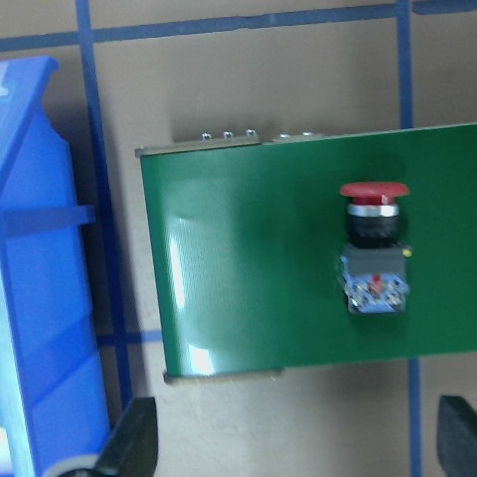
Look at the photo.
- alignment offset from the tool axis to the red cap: right by 4.7 cm, up by 7.2 cm
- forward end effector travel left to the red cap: 13.5 cm
